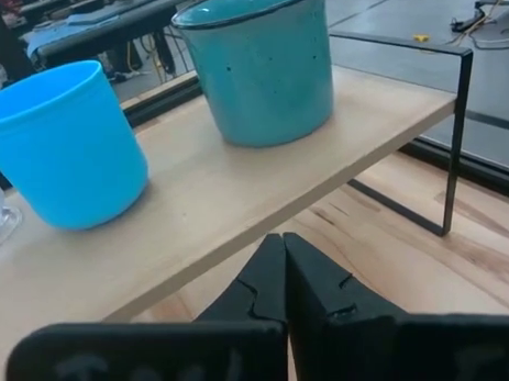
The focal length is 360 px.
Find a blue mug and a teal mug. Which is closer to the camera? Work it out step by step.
Blue mug: at (56, 142), depth: about 20.2 cm
Teal mug: at (259, 60), depth: about 22.4 cm
Compare the depths: 20.2 < 22.4
Closer to the camera: blue mug
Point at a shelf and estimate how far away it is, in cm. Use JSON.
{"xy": [253, 189], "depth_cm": 23.5}
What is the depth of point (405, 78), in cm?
30.2
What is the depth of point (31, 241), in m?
0.26
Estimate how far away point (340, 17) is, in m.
3.51
